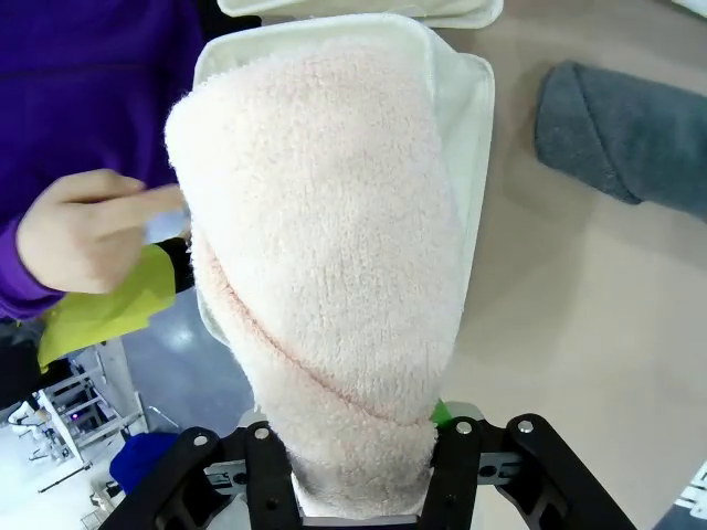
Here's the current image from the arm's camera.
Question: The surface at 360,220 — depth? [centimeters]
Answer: around 8.2 cm

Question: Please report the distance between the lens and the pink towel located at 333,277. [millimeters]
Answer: around 84 mm

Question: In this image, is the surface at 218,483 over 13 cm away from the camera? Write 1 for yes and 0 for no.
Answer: 0

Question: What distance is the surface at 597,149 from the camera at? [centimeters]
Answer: around 22.1 cm

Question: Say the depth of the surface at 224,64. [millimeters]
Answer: around 311 mm

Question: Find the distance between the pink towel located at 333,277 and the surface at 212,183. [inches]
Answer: around 1.3 in

